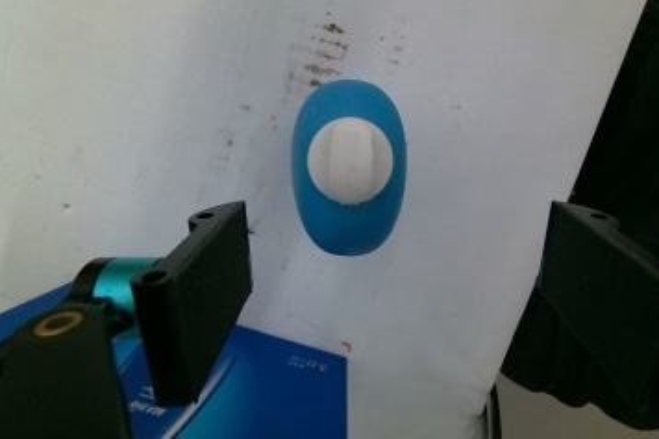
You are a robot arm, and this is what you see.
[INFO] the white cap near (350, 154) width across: 0.03m
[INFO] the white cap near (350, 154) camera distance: 0.15m
